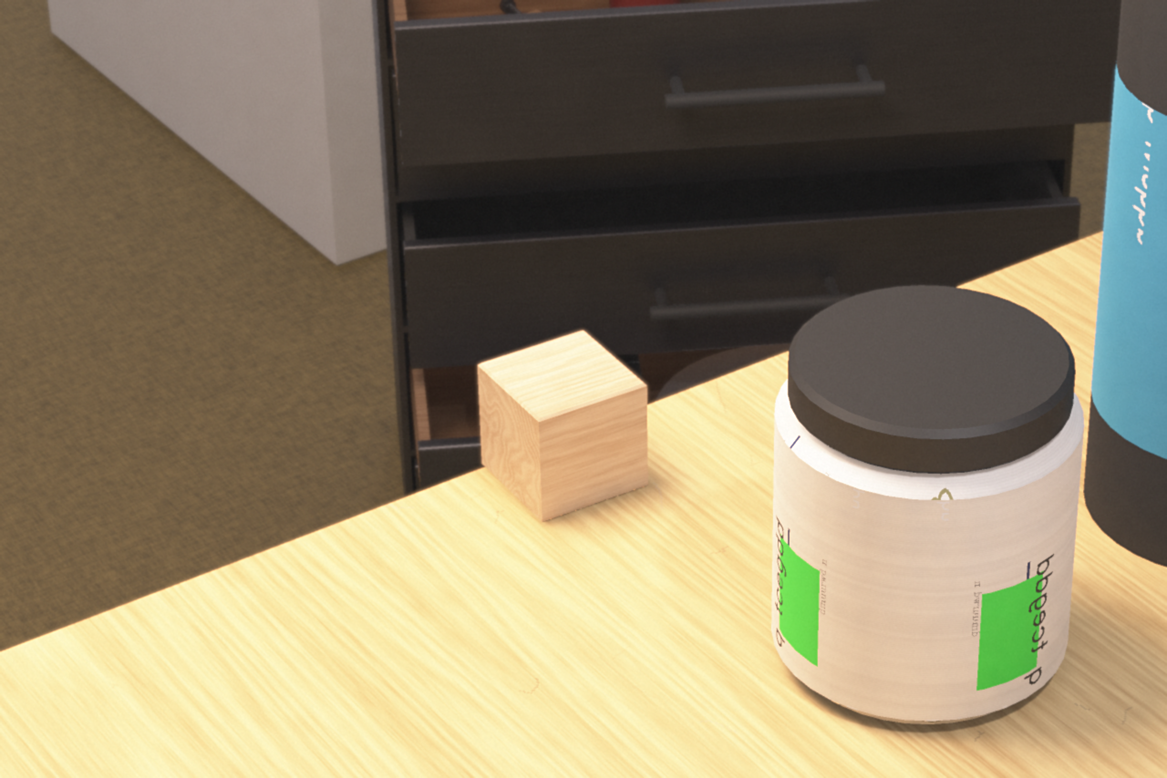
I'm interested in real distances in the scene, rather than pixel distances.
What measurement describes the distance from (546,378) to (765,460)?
3.26 inches

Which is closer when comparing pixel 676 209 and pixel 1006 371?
pixel 1006 371

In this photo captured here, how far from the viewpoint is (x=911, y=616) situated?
91.0cm

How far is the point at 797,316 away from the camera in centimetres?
240.3

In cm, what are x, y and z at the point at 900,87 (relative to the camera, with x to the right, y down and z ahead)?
(21.8, -20.8, 218.8)

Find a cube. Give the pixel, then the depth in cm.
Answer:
(563, 424), 101.4 cm

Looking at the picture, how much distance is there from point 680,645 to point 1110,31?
129.3cm

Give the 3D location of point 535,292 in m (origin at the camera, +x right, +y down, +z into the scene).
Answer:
(-0.036, -0.072, 2.369)

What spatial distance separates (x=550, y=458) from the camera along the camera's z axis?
1018 millimetres

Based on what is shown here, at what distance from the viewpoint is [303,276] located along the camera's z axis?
117.39 inches

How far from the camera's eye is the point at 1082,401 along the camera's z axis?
1084 millimetres

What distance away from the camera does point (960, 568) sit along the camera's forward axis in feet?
2.956

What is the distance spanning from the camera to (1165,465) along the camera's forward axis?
3.227 ft

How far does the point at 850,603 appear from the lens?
3.006ft

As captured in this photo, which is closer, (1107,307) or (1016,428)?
(1016,428)

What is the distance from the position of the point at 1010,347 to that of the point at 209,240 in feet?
7.164

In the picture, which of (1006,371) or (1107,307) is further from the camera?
(1107,307)

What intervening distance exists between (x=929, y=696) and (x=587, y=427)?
0.157 meters
